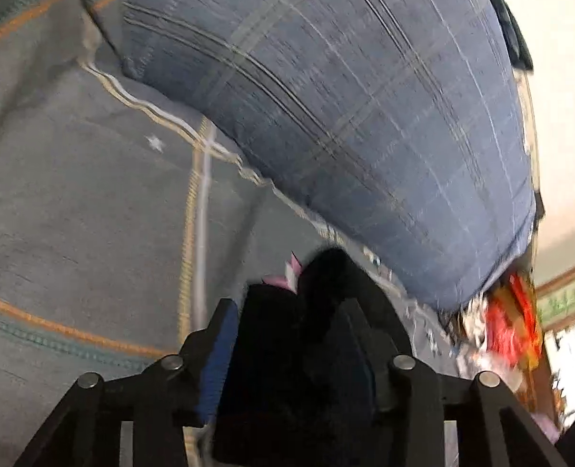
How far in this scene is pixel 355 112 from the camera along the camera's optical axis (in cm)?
32.2

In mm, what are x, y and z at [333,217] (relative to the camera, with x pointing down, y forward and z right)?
(-24, 441, 70)

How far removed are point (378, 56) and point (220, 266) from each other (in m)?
0.284

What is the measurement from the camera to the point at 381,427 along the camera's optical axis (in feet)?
0.209

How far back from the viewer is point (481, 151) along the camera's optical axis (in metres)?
0.427

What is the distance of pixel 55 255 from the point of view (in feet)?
0.409

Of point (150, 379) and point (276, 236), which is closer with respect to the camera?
point (150, 379)

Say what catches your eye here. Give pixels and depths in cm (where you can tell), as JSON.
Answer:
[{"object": "bedsheet", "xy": [29, 219]}, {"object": "big pillow", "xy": [339, 90], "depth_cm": 29.9}]

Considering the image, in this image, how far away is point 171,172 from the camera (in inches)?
8.81

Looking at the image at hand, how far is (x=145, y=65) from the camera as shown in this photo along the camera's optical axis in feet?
0.776

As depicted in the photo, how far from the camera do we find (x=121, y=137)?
195 millimetres

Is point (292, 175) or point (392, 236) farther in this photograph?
point (392, 236)

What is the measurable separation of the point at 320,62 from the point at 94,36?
0.224m

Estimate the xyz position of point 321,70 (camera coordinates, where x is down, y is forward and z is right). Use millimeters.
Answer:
(-175, 278, 36)

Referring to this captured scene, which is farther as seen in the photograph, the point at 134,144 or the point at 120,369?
the point at 134,144

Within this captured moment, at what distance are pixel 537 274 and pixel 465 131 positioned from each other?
1.549 metres

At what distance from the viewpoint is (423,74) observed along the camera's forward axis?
310 millimetres

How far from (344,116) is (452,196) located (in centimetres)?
28.4
